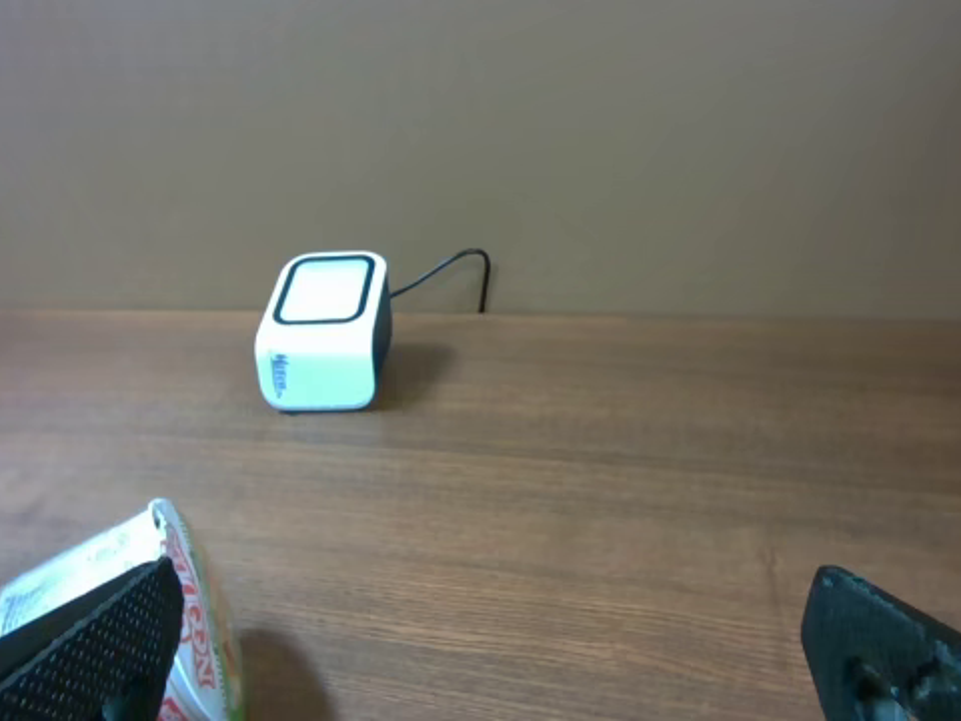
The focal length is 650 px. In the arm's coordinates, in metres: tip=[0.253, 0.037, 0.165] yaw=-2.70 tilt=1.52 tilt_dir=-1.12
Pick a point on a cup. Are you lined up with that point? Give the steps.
Cup: pixel (59, 581)
Going straight down, the gripper lands: below the image
Gap right in the image ≈ -0.165 m
Gap up in the image ≈ 0.101 m
Image right, in the arm's axes = (cos(yaw), sin(yaw)) = (cos(-2.70), sin(-2.70)) = (-0.904, -0.427)
Image up, in the arm's axes = (-sin(yaw), cos(yaw)) = (0.427, -0.904)
Move = gap right × image right + gap up × image up = -0.165 × (-0.904, -0.427) + 0.101 × (0.427, -0.904) = (0.192, -0.021) m
Target = tip + move = (0.253, 0.037) + (0.192, -0.021) = (0.445, 0.016) m
Length of the move = √(0.192² + (-0.021)²) = 0.193 m
Lined up (within 0.02 m)? 0.193 ≥ 0.02, so no
